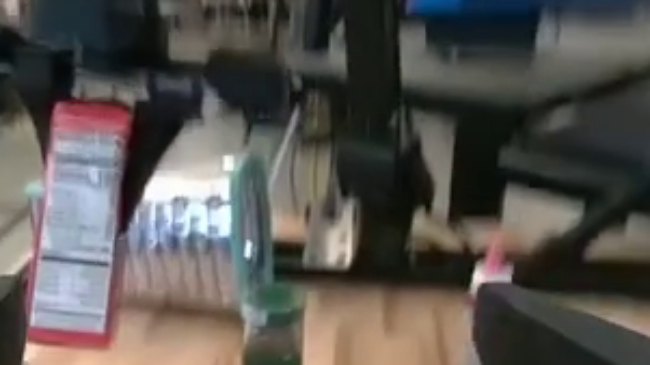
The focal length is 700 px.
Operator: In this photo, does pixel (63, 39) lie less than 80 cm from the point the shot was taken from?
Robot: Yes.
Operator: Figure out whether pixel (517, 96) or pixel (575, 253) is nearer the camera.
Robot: pixel (575, 253)
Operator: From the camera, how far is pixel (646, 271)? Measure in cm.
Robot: 82.2
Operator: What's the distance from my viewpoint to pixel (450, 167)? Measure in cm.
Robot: 109.2
